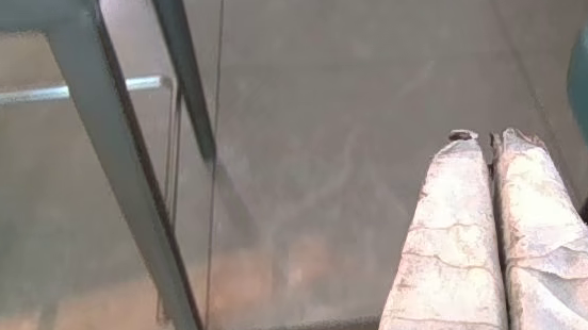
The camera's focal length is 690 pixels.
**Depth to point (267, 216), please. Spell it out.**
one hundred seventeen centimetres

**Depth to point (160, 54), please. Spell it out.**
one hundred fifty-four centimetres

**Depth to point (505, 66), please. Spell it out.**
one hundred forty-two centimetres

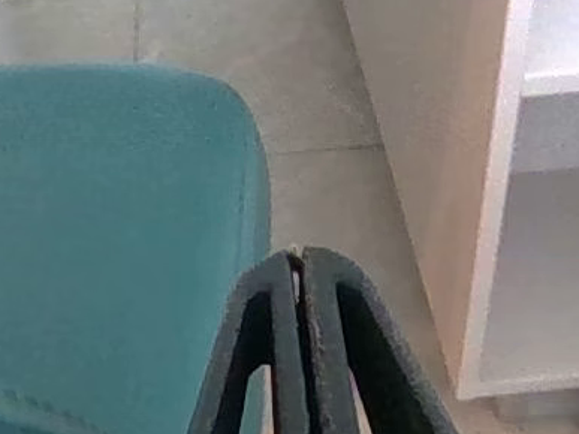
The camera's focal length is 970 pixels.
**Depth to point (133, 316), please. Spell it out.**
thirty-five centimetres

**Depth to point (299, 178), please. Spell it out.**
one hundred forty-seven centimetres

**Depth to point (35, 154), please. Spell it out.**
forty-two centimetres

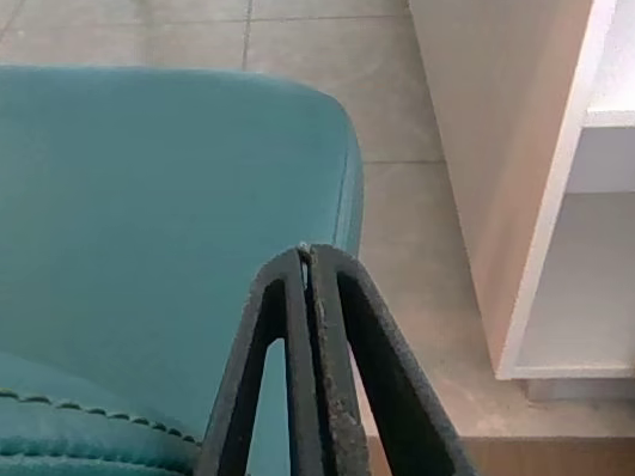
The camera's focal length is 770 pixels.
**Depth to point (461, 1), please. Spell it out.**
one hundred twenty centimetres

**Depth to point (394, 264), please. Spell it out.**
one hundred twenty-six centimetres

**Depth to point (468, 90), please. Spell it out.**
one hundred thirteen centimetres

